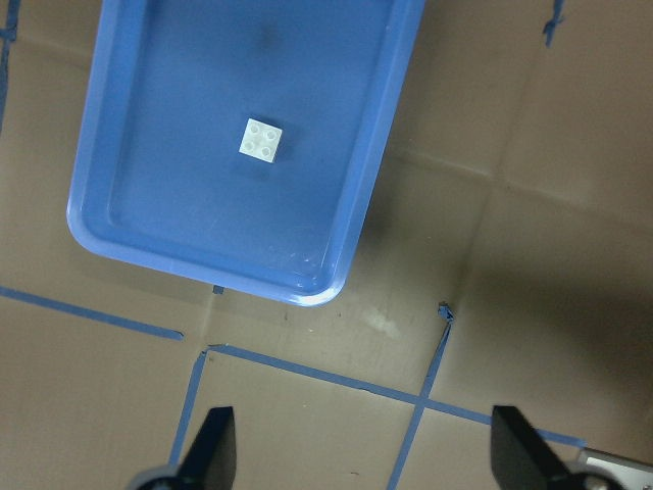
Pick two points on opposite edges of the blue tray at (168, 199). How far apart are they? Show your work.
Real span ≈ 26.2 cm
Edge pixels: (88, 87), (380, 157)
Span in pixels = √((380 - 88)² + (157 - 87)²) = 300 px
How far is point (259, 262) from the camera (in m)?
0.475
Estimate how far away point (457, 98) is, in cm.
45.1
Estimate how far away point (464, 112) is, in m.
0.454
